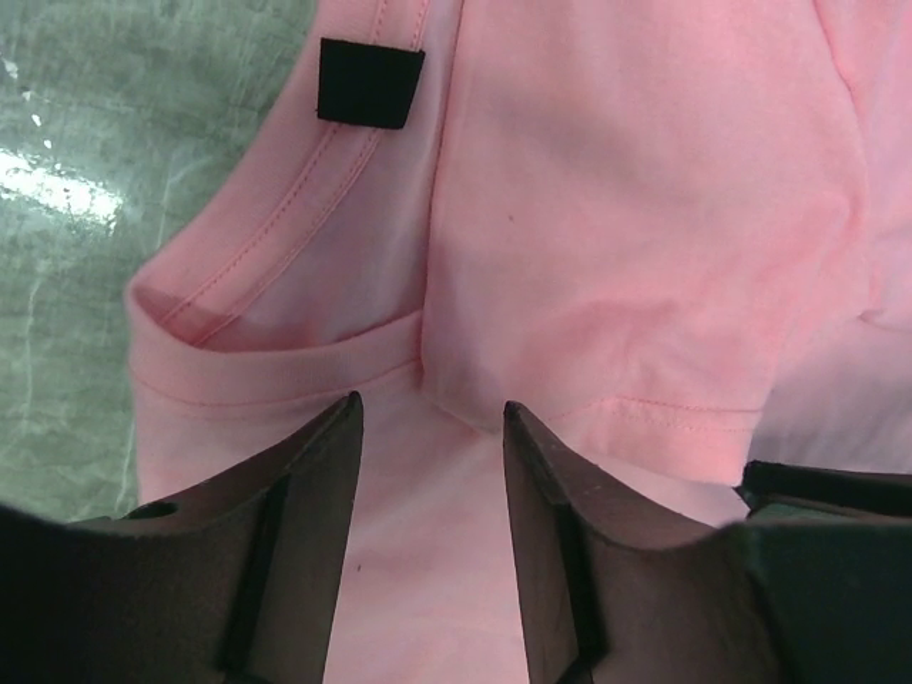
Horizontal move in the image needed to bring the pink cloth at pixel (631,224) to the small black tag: left.
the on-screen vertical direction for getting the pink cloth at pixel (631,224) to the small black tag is up
